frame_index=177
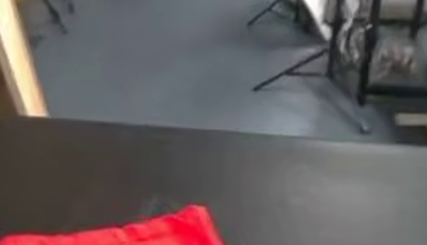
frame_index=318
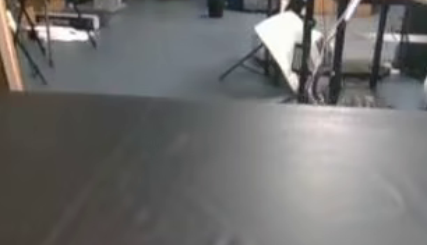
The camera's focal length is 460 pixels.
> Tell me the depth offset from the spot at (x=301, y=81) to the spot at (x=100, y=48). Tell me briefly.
Roughly 206 centimeters farther from the camera.
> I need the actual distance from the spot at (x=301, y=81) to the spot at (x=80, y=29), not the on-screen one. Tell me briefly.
~322 centimeters
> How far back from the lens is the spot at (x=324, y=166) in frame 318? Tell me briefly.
38 centimeters from the camera.
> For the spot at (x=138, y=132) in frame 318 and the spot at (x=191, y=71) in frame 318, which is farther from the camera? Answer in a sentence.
The spot at (x=191, y=71) in frame 318 lies farther out.
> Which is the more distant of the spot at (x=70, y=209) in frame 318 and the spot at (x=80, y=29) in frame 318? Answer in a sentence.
I think the spot at (x=80, y=29) in frame 318.
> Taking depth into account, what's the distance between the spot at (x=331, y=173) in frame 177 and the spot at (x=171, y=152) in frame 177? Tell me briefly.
Approximately 13 centimeters.
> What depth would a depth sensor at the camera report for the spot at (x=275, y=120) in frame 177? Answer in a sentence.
It's roughly 207 centimeters from the lens.
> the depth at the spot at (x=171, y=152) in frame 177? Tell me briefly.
About 39 centimeters from the camera.
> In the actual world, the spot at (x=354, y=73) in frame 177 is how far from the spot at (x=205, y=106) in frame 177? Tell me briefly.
Estimated: 83 centimeters.
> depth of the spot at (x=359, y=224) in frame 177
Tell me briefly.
Somewhere near 30 centimeters.
